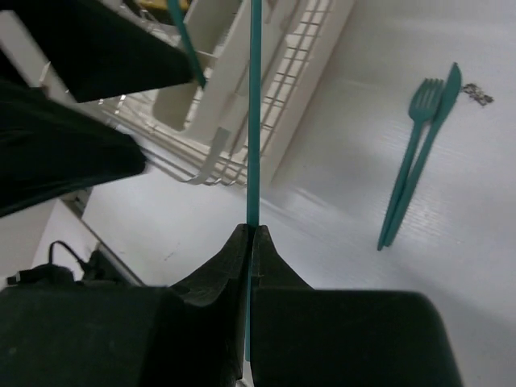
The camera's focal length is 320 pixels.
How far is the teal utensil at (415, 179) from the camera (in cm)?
30.8
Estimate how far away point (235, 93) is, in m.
0.255
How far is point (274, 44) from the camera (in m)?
0.277
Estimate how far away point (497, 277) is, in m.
0.259
